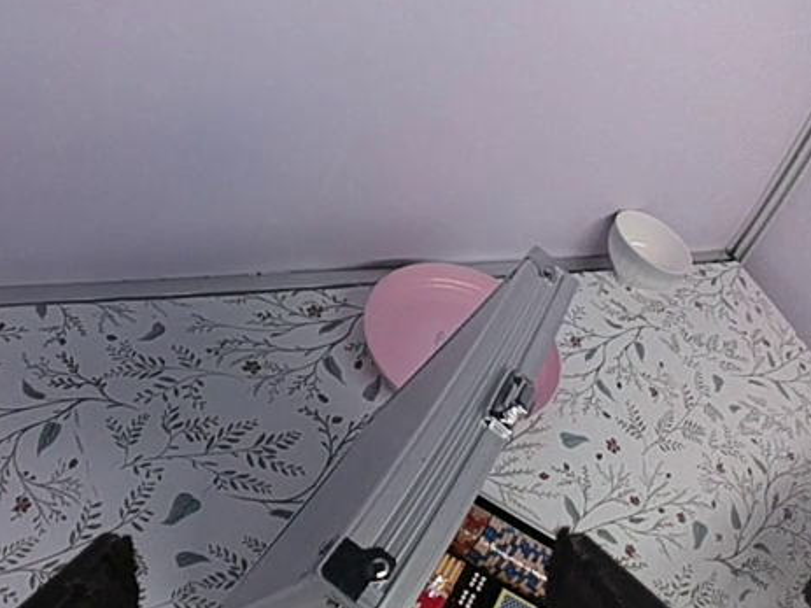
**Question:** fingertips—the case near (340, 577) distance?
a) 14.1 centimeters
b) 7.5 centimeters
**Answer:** b)

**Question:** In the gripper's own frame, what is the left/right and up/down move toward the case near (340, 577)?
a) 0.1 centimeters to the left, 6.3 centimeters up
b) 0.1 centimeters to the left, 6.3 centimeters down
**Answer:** b)

